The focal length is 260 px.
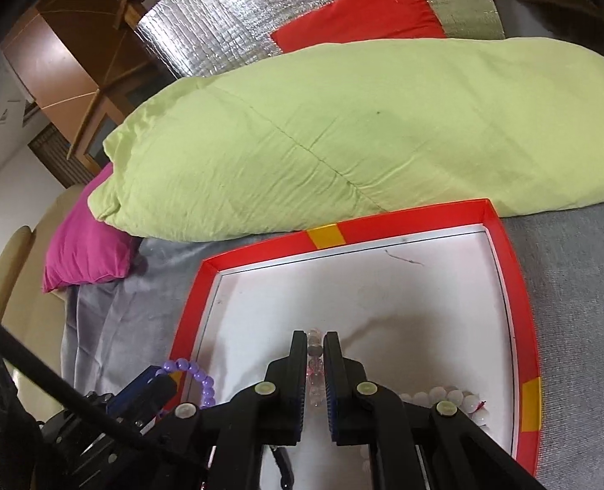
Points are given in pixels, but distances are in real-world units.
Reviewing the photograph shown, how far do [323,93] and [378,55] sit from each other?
0.186 feet

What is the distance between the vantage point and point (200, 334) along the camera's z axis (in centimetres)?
23.3

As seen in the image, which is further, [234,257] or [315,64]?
[234,257]

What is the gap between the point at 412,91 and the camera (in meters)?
0.137

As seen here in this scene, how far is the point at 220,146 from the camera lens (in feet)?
0.655

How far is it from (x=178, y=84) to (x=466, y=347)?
0.513 m

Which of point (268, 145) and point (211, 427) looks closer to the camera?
point (211, 427)

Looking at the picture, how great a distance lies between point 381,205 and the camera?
0.615 feet

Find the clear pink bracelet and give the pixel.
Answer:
(315, 366)

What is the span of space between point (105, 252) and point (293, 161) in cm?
43.4

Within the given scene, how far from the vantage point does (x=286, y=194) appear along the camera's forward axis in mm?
210

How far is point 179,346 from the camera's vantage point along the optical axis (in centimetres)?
21.1

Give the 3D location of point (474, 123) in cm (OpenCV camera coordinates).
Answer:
(10.8, -8.1, 12.5)

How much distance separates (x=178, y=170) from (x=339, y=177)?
156 millimetres

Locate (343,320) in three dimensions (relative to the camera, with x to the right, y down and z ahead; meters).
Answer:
(0.028, 0.050, 0.167)

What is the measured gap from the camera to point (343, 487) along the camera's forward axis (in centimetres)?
9.4

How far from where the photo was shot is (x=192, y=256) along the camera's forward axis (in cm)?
37.6
